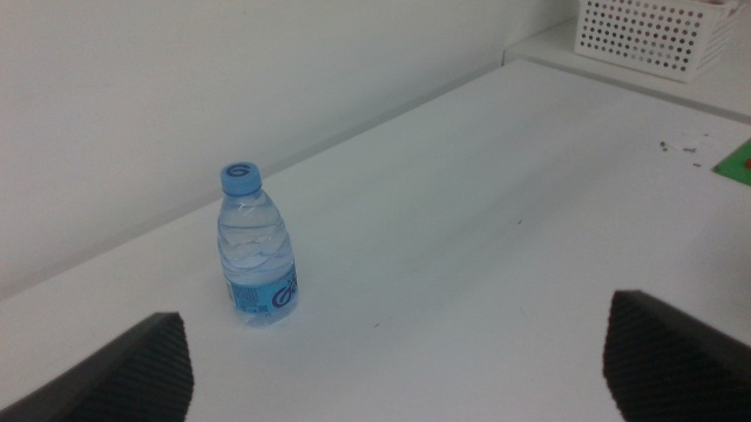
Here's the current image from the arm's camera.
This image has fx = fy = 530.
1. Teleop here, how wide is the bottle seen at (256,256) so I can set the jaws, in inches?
Roughly 2.5 inches
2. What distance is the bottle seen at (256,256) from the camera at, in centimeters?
Roughly 46.6 centimeters
